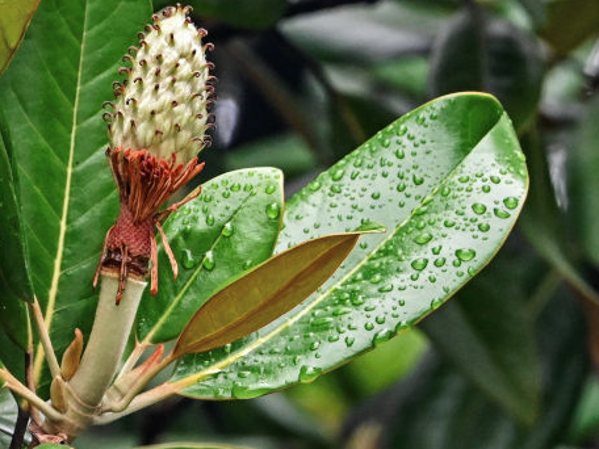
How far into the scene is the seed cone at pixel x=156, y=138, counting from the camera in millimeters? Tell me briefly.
Roughly 621 millimetres.
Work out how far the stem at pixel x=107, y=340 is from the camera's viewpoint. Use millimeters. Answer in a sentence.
That's 634 millimetres.
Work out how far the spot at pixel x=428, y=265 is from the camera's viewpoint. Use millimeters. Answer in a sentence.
I'd estimate 658 millimetres.
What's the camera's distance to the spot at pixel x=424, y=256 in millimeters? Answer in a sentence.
That's 660 millimetres.
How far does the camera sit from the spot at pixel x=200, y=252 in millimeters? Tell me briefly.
672 millimetres from the camera.
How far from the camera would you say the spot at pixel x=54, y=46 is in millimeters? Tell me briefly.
Roughly 654 millimetres.
